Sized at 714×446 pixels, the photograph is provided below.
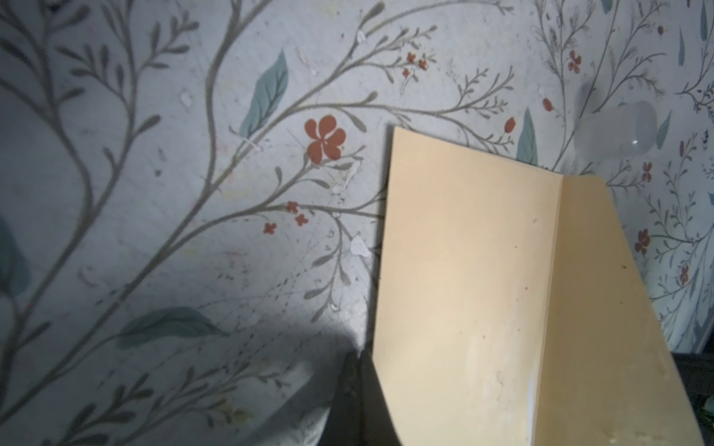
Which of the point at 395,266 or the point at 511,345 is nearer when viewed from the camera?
the point at 395,266

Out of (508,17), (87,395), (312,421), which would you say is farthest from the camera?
(508,17)

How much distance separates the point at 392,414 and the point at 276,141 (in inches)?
4.26

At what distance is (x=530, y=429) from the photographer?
13.4cm

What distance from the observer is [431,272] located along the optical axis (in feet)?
0.350

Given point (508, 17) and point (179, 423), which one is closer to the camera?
point (179, 423)

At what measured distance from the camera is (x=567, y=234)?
0.438ft

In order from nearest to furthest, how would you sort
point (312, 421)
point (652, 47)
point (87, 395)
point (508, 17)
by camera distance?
point (87, 395)
point (312, 421)
point (508, 17)
point (652, 47)

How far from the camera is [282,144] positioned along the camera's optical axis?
0.084m

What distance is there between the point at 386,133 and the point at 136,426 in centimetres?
11.9

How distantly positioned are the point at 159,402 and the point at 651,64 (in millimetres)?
316

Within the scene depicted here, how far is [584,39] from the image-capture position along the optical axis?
0.143m

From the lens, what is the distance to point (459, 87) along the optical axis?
11.1 cm

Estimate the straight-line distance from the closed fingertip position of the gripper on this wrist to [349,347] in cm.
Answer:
0.7

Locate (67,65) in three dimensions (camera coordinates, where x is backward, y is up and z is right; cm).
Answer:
(-6.4, 3.8, -7.4)

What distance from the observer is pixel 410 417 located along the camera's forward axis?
0.105 metres

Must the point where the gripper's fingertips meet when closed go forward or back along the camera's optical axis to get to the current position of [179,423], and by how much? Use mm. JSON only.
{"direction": "back", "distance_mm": 17}

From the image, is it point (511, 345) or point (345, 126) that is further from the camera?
point (511, 345)

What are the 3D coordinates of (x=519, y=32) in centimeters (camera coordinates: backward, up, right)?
(-12.3, 8.8, 8.0)

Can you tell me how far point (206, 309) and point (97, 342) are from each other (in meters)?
0.027

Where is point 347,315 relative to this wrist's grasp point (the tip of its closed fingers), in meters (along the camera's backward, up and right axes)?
(-0.002, 0.018, -0.003)

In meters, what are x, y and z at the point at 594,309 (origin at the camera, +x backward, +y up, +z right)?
(-0.123, -0.040, 0.117)

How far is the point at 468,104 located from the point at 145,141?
0.399ft

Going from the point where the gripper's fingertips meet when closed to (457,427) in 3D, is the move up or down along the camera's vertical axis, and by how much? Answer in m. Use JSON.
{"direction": "down", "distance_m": 0.037}

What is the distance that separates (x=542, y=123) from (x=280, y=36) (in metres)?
0.133

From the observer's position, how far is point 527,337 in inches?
5.11

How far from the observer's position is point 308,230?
0.089m
